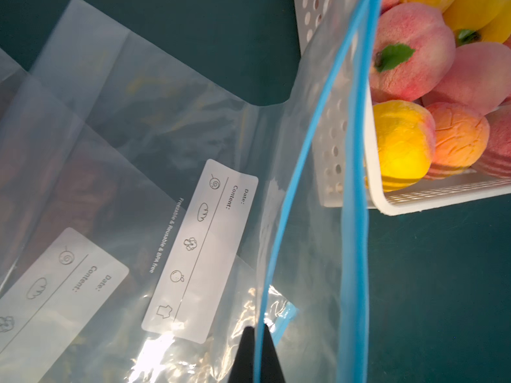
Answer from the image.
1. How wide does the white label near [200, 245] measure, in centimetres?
5.2 cm
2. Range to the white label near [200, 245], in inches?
7.2 in
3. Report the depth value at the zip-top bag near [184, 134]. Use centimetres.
18.2 cm
